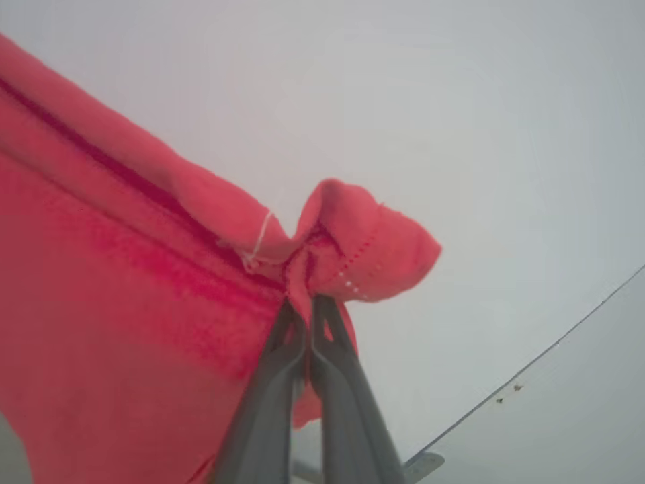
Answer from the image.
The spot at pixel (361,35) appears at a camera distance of 38.9 cm.
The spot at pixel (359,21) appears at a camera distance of 38.8 cm.
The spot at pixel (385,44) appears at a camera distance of 39.1 cm.
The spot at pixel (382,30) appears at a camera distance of 39.0 cm.
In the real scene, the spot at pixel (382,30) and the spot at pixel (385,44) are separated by 1.7 cm, point to point.
